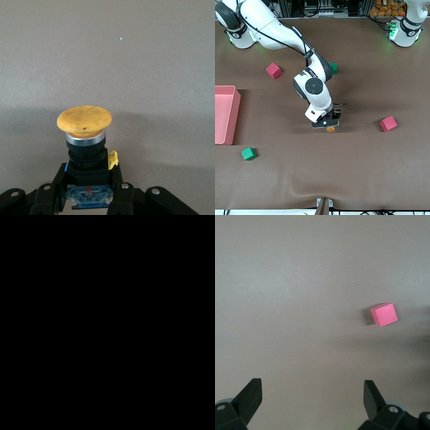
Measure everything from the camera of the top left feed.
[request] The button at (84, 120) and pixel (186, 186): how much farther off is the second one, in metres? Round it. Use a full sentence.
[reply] The additional distance from the camera to pixel (186, 186), beyond the button at (84, 120), is 0.07m.
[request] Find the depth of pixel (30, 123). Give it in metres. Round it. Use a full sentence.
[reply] From the viewpoint of this photo, pixel (30, 123) is 0.21m away.
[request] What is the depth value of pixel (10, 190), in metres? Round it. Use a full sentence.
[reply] In this image, the depth of pixel (10, 190) is roughly 0.11m.
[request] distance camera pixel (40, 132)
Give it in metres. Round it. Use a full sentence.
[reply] Pixel (40, 132) sits 0.21m from the camera.
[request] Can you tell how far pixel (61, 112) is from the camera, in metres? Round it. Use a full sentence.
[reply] Pixel (61, 112) appears at a camera distance of 0.20m.
